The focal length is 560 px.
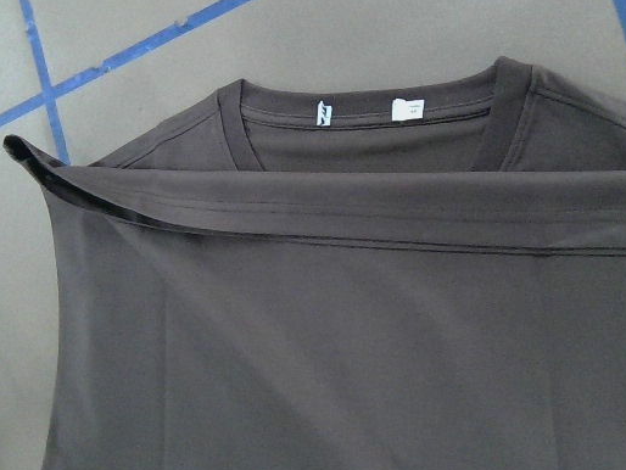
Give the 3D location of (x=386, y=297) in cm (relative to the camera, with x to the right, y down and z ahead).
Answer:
(4.6, 3.9, 34.8)

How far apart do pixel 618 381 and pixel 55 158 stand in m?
0.41

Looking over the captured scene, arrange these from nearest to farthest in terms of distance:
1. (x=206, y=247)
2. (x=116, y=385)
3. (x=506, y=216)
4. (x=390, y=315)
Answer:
(x=506, y=216) → (x=390, y=315) → (x=206, y=247) → (x=116, y=385)

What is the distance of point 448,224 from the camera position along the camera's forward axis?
33.2 centimetres

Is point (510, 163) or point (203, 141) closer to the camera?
point (510, 163)

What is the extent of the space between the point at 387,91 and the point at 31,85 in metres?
0.29

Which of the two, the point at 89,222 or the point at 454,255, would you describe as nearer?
the point at 454,255

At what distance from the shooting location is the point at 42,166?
429 mm

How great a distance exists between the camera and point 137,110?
0.41 metres

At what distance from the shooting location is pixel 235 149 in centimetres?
38.2

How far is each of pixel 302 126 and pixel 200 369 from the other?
0.18 meters

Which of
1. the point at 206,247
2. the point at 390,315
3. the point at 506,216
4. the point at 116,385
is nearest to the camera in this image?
the point at 506,216

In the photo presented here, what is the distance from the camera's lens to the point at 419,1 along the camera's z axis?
0.34 m

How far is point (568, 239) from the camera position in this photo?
30.7 centimetres

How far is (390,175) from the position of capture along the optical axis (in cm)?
34.5

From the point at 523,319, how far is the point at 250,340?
17.5 centimetres

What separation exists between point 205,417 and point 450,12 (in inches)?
12.14

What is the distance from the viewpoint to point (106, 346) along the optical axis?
426 mm

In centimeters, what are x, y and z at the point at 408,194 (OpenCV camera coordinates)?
(5.8, -2.5, 34.0)

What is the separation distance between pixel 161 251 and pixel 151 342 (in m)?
0.07

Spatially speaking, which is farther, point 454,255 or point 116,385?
point 116,385

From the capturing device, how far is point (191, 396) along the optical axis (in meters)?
0.40

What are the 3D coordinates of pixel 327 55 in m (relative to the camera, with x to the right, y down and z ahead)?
(0.009, -0.115, 0.361)
